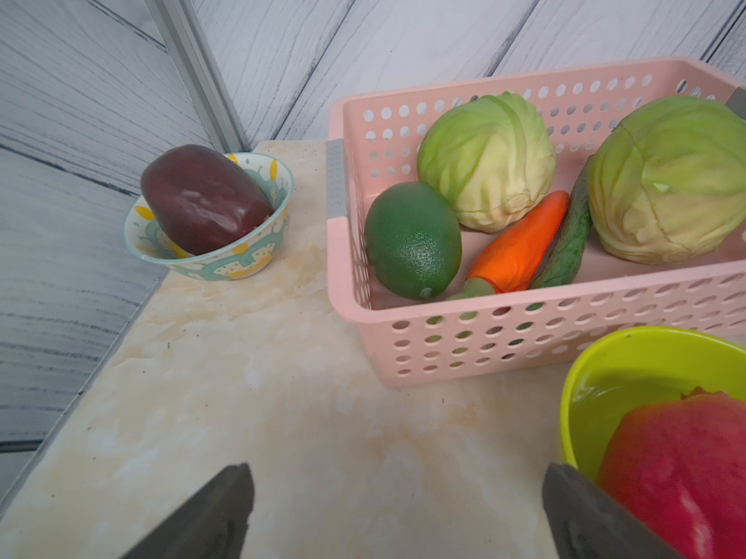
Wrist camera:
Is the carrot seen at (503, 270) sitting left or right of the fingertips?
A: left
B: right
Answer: B
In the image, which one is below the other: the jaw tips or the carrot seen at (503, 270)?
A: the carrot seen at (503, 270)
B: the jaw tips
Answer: B
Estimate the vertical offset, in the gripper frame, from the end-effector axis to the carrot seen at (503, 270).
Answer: Up: 11mm.
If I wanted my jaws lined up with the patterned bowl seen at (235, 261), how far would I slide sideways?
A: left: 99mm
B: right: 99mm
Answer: A
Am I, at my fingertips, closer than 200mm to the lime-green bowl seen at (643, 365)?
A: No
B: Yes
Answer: B
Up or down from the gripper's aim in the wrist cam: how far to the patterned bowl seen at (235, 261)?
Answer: Up: 11mm.
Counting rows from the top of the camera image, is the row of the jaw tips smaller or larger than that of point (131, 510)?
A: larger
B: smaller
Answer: B
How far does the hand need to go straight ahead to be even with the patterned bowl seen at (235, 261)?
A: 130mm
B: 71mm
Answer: A
